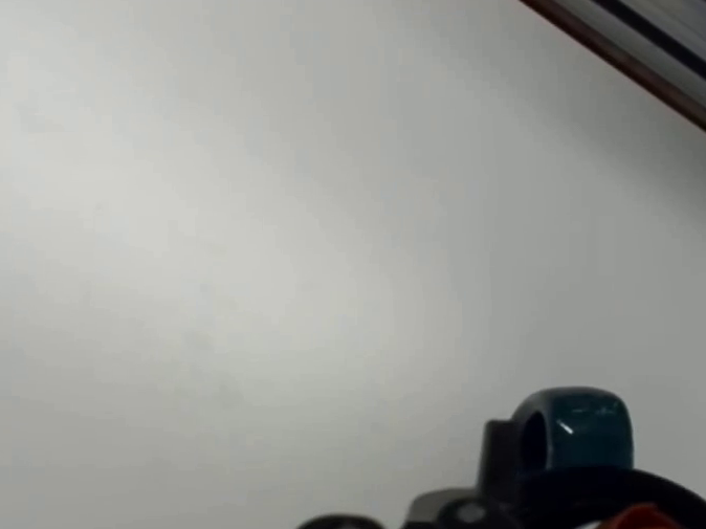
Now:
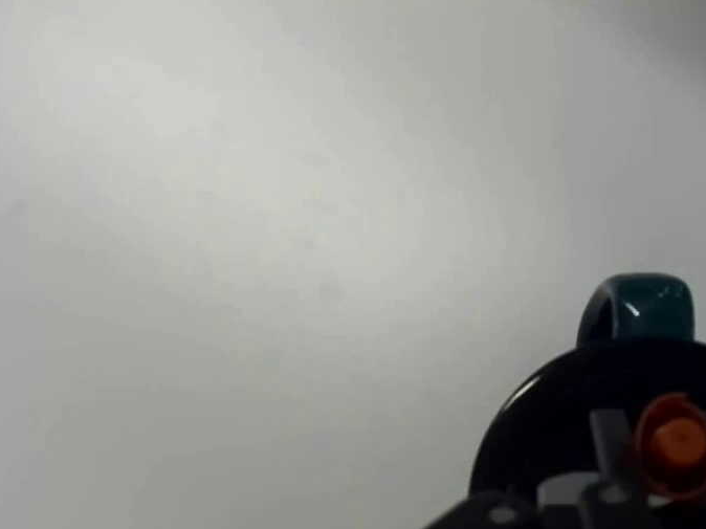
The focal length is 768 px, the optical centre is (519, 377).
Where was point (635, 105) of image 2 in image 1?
[556, 196]
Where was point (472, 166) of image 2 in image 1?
[387, 256]
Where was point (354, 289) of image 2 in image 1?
[254, 391]
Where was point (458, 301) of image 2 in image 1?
[370, 403]
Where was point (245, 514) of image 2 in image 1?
out of view
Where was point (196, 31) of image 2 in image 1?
[76, 102]
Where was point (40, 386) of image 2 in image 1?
out of view
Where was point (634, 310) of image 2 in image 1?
[568, 429]
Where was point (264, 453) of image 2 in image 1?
out of view
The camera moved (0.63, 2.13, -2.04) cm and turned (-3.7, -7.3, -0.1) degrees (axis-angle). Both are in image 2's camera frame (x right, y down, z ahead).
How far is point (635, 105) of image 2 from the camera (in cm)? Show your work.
Match in image 1: (556, 196)
Lens distortion: small
Corrected for the turn = (556, 196) rotated by (3.7, 7.3, 0.1) degrees = (657, 140)
Shift in y = 140 - 105 = 35 px
Pixels from centre = 140 - 377 = -237 px
Depth = (focal length · move down - pixels from centre · move ahead) / shift = (768 · 2.13 - (-237) · (-2.04)) / 35 = (1635.84 - 483.48) / 35 = 1152.36 / 35 = 32.9 cm
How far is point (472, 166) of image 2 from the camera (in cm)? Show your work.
Match in image 1: (387, 256)
Lens distortion: small
Corrected for the turn = (387, 256) rotated by (3.7, 7.3, 0.1) degrees = (485, 206)
Shift in y = 206 - 166 = 40 px
Pixels from centre = 206 - 377 = -171 px
Depth = (focal length · move down - pixels from centre · move ahead) / shift = (768 · 2.13 - (-171) · (-2.04)) / 40 = (1635.84 - 348.84) / 40 = 1287 / 40 = 32.2 cm
